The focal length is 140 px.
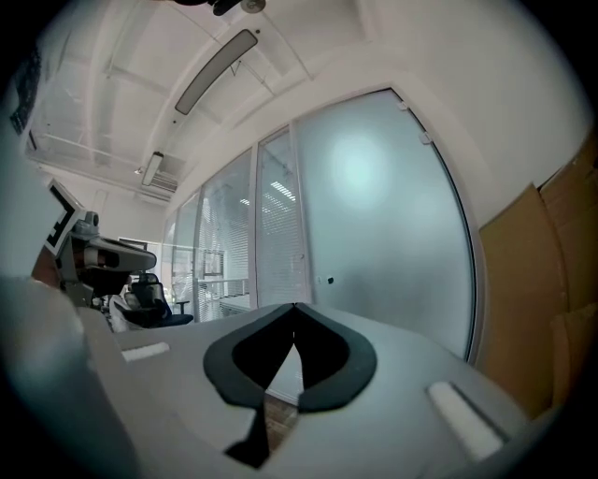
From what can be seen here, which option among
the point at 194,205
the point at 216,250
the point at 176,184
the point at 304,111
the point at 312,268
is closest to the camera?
the point at 312,268

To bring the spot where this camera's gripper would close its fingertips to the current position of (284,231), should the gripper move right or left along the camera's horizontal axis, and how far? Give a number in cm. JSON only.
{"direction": "left", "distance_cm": 8.3}

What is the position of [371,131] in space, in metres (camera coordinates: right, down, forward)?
(0.464, -0.663, 0.713)

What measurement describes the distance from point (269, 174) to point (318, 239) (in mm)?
670

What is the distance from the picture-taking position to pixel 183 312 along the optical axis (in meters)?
1.35

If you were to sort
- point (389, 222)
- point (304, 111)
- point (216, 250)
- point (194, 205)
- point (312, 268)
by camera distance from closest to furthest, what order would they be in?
point (389, 222)
point (312, 268)
point (304, 111)
point (216, 250)
point (194, 205)

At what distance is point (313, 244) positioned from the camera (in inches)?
31.66

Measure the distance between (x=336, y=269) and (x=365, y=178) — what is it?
1.728 feet

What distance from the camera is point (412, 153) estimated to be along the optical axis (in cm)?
58.3

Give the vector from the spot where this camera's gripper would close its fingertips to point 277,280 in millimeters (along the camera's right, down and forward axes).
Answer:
(-130, 232, 770)

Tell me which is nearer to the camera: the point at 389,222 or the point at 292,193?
the point at 389,222

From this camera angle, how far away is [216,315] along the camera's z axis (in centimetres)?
114.5

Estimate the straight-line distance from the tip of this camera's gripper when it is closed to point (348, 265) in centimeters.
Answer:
64.5

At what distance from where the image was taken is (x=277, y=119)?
1145 millimetres

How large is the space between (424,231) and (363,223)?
12.01 inches

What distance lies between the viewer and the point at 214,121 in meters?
1.78

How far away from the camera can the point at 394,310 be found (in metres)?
0.54

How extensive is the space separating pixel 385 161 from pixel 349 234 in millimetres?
464

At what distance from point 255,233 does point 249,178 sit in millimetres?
519

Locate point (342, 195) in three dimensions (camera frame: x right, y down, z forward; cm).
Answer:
(24.8, -22.5, 75.7)

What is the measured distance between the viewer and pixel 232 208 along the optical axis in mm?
1214

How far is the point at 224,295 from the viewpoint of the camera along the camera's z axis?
1110mm

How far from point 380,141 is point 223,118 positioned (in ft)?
8.26

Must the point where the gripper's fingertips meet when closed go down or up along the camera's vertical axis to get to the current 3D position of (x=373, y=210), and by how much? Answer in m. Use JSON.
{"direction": "up", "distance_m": 0.181}

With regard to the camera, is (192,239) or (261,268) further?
(192,239)

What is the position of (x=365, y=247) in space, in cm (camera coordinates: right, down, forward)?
(33.6, 5.7, 65.9)
